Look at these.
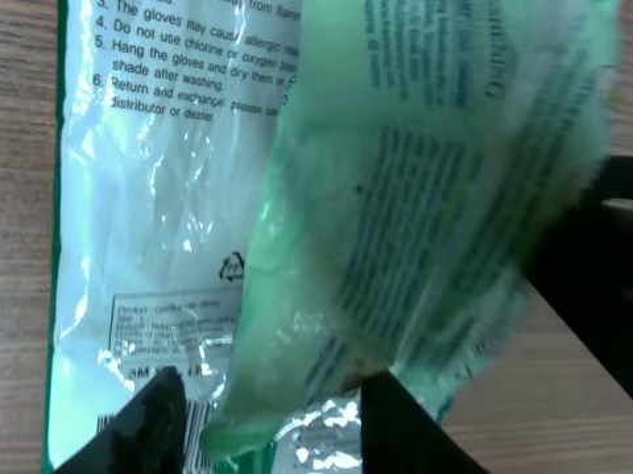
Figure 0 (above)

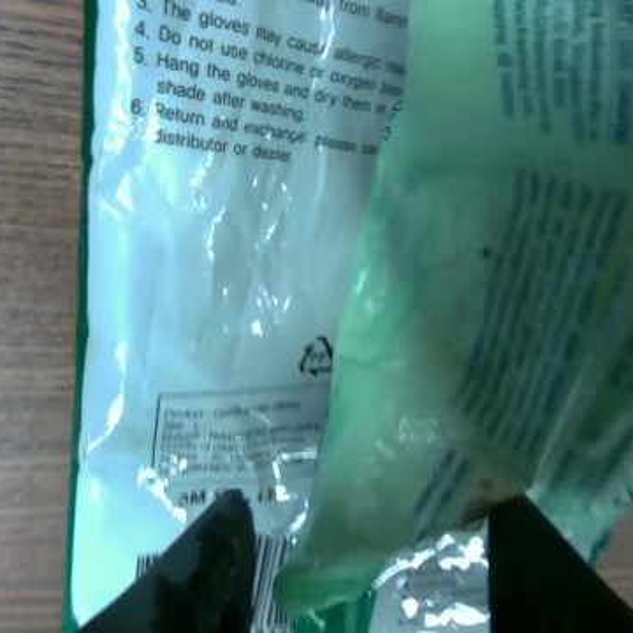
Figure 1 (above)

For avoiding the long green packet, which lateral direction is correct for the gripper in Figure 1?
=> Left.
